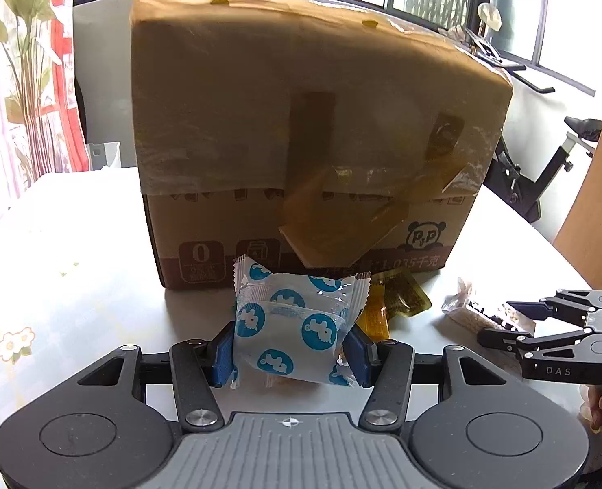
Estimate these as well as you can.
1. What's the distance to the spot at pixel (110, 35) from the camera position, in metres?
Looks like 0.902 m.
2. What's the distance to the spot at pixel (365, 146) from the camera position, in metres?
Looks like 0.201 m.
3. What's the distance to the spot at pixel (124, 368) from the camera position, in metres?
Looks like 0.075 m.
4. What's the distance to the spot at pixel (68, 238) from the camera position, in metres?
Looks like 0.281 m.
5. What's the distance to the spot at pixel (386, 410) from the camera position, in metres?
Looks like 0.062 m.
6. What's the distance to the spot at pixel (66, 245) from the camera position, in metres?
Looks like 0.272 m.
